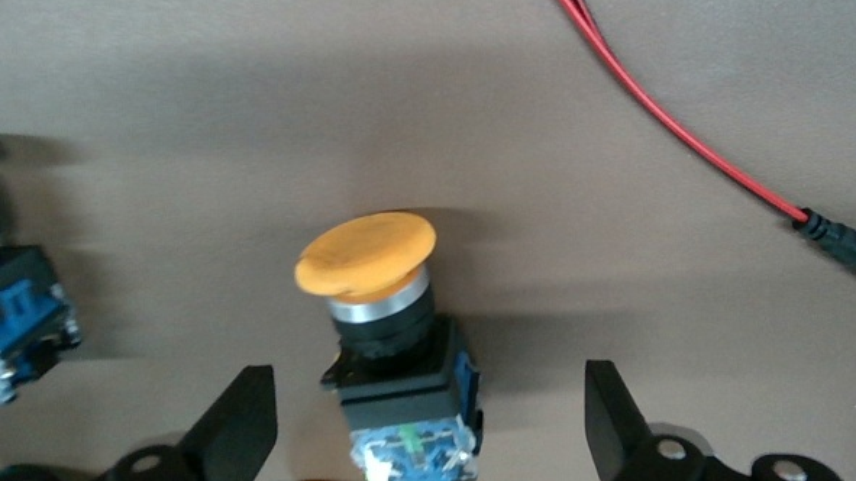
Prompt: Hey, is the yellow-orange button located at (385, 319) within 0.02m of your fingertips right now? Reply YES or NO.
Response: NO

